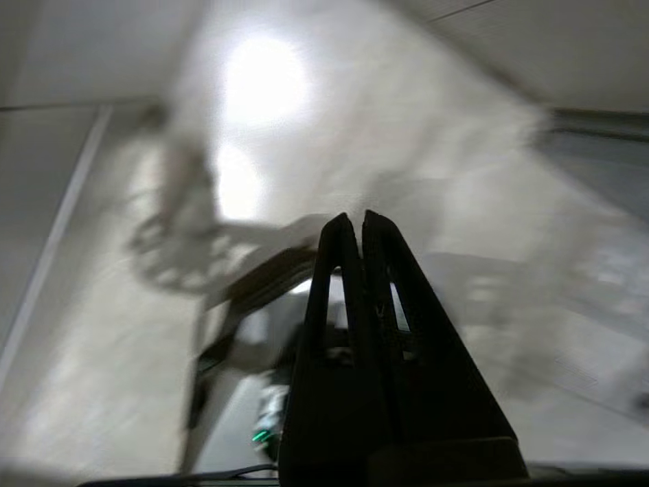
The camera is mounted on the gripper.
Q: How far is the spot at pixel (533,378) from where the picture was taken in m?
A: ~1.251 metres.
Q: What's the distance from my viewpoint to the spot at pixel (154,365) in m?
A: ~1.021 metres.
Q: Give me the range from the camera to the spot at pixel (636,303). Answer in m.
A: ~1.209 metres.
Q: Guess how far the spot at pixel (517,367) is from the lens. Answer in m.
A: ~1.230 metres.
Q: Along the viewing direction, how far away is the spot at pixel (538,167) in m?
A: ~1.045 metres.
Q: Quick one: depth of the spot at pixel (253,66) in m?
A: ~0.890 metres.
Q: distance camera the spot at pixel (454,61)
Answer in m.
A: ~0.940 metres.
